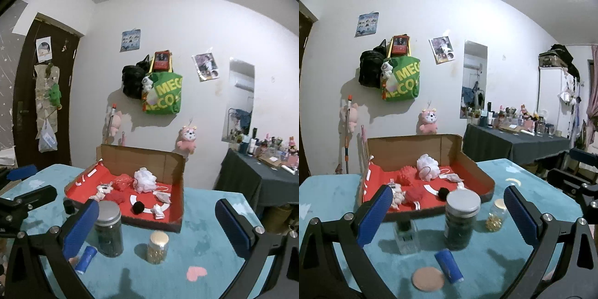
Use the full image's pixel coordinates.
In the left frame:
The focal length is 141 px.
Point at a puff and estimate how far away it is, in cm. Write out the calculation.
Pixel: (145, 180)
Endpoints: (144, 167), (145, 192)
Span in pixels = sqrt((145 - 144)^2 + (192 - 167)^2) = 25 px
Actual span ≈ 9.2 cm
Distance = focal length * actual span / span in pixels = 141 * 9.2 / 25 = 51.9 cm
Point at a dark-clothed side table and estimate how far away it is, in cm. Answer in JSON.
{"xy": [271, 184], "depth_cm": 63.8}
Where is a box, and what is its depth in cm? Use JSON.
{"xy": [177, 175], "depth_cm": 55.9}
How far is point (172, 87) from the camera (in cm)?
104.4
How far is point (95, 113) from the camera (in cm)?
138.3
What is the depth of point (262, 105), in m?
1.060
